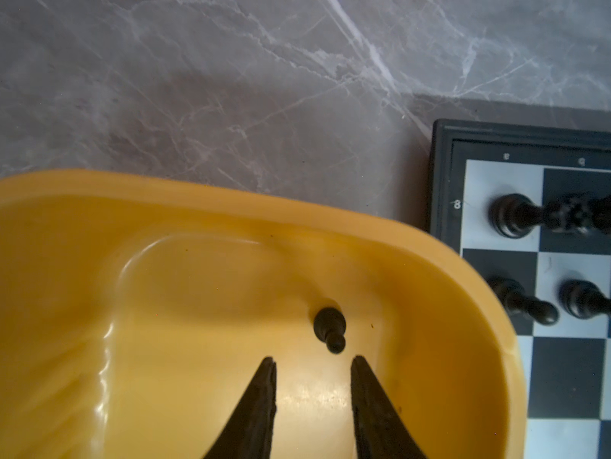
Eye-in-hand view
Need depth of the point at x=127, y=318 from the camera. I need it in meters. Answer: 0.125 m
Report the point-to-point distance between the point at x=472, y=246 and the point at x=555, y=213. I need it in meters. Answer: 0.030 m
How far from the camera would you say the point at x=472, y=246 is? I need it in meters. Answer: 0.110 m
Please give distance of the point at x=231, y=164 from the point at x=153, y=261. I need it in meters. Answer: 0.056 m
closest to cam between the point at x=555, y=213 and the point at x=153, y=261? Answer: The point at x=555, y=213
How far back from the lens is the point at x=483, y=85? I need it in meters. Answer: 0.128 m
